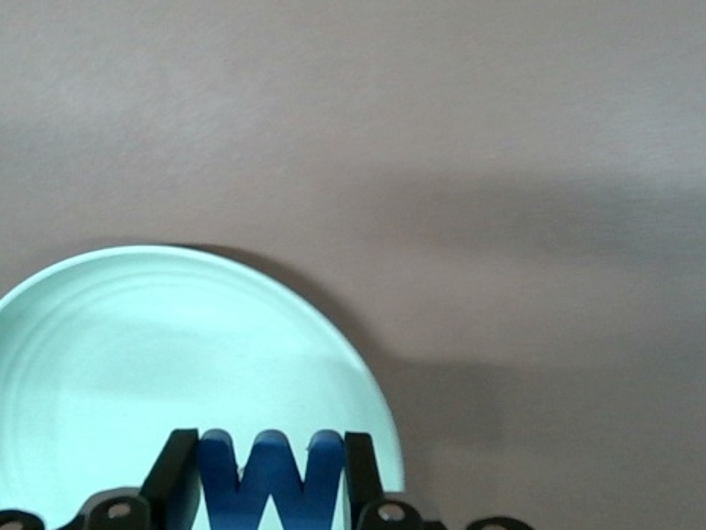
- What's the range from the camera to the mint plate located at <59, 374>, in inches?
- 10.1 inches
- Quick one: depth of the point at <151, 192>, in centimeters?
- 24.5 centimeters
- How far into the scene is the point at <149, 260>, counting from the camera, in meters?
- 0.233 meters
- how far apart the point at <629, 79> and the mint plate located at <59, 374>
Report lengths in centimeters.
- 26.9 centimeters
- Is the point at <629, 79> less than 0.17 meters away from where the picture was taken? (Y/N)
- N
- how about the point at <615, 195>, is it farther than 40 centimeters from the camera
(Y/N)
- N
